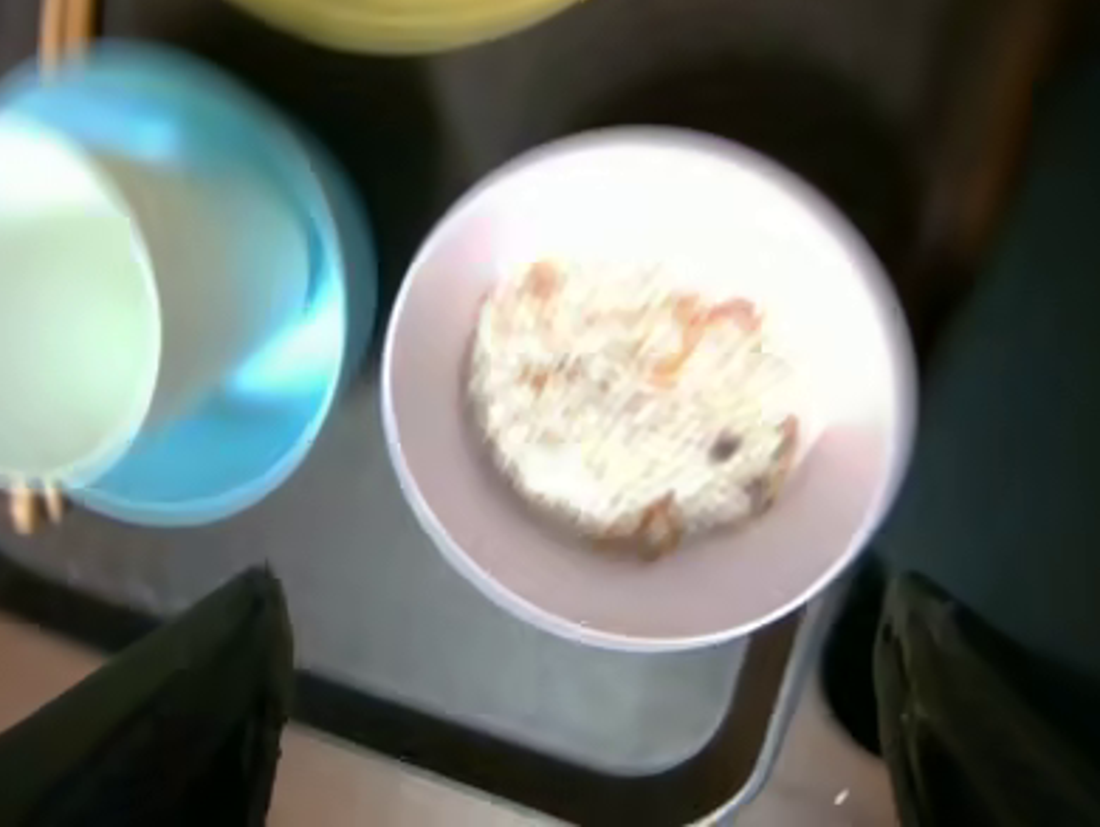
Operator: To bring the white bowl at (x=627, y=193) to the blue bowl at (x=139, y=97), is the motion to the right or to the left in the image?
Robot: Left
Operator: I'm curious, is the white bowl at (x=627, y=193) wider than 0.05 m? Yes or no?
Robot: Yes
